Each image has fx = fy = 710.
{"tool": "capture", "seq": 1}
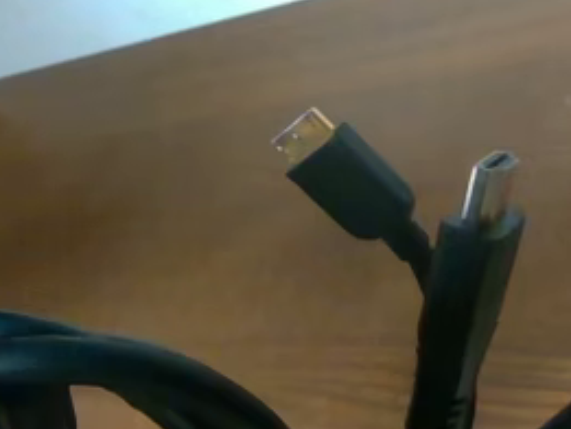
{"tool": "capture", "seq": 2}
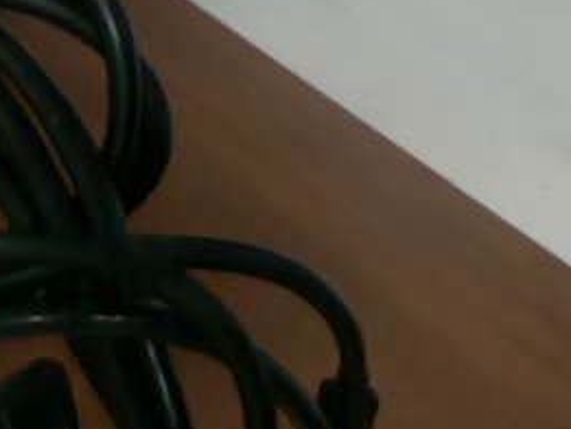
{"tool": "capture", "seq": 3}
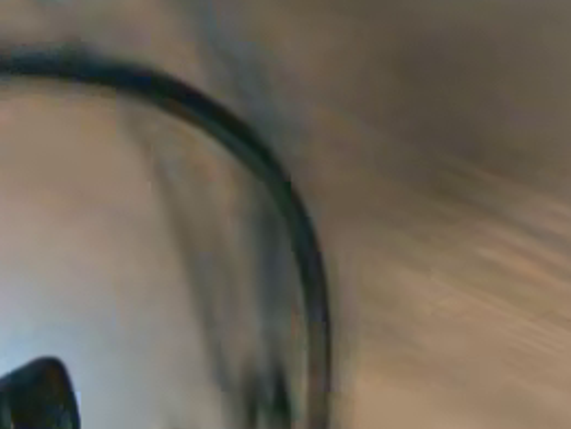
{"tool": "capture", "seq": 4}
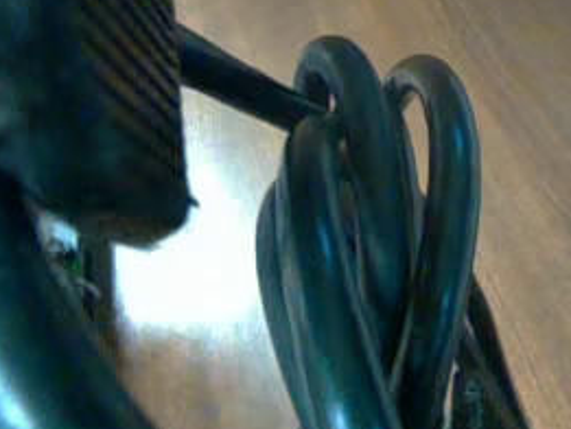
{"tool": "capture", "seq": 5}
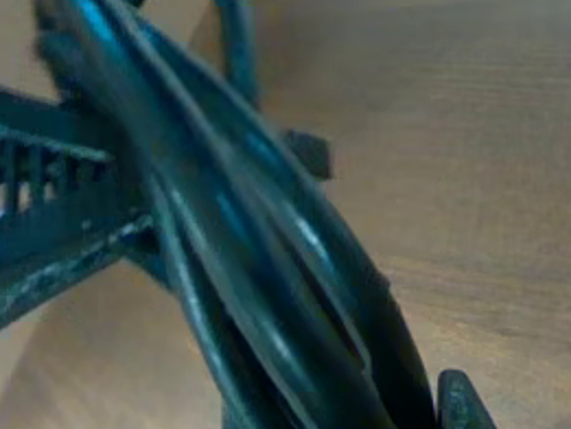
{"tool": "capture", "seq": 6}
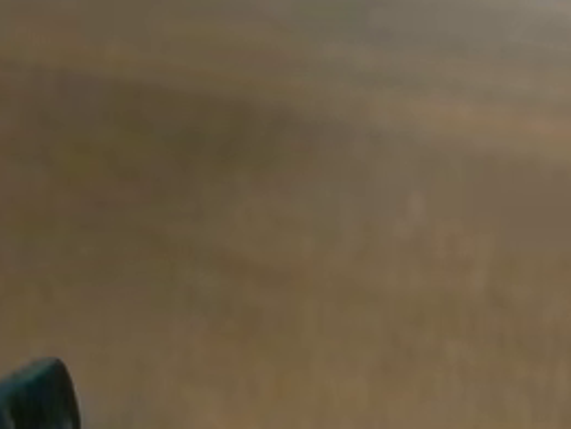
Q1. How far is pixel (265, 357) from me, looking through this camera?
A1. Estimated at 0.421 metres.

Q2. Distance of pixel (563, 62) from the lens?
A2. Maybe 0.455 metres.

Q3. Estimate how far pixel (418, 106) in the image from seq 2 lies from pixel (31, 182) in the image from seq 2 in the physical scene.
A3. My estimate is 0.516 metres.

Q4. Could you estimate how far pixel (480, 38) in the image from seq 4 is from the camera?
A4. Maybe 0.589 metres.

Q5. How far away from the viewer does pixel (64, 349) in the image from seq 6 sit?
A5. It's roughly 0.455 metres from the lens.

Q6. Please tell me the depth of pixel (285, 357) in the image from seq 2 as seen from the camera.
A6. It's about 0.473 metres away.

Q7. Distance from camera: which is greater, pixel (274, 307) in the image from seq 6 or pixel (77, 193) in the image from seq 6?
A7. Pixel (77, 193) in the image from seq 6 is deeper.

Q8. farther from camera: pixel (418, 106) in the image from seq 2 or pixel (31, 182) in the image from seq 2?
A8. Pixel (418, 106) in the image from seq 2, it's more distant.

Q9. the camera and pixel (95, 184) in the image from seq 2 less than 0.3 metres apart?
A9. yes

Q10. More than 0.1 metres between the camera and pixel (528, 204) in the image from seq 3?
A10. yes

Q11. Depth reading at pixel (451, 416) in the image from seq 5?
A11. 0.078 metres, roughly.

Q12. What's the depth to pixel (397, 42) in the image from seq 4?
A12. I'd estimate 0.618 metres.

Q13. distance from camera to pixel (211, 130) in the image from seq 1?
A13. I'd estimate 0.707 metres.

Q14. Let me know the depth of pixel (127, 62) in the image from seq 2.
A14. The depth is 0.129 metres.

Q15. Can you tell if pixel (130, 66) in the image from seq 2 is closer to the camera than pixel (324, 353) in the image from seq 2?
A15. yes

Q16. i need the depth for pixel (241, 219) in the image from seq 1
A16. It's 0.604 metres away.

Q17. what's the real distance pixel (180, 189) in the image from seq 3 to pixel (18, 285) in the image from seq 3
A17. Approximately 0.090 metres.

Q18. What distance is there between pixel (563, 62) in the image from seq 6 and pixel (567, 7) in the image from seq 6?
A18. Looks like 0.049 metres.

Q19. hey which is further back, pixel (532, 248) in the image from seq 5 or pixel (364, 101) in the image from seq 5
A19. Pixel (364, 101) in the image from seq 5, by depth.

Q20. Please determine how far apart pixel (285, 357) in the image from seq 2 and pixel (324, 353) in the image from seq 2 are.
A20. Somewhere around 0.026 metres.

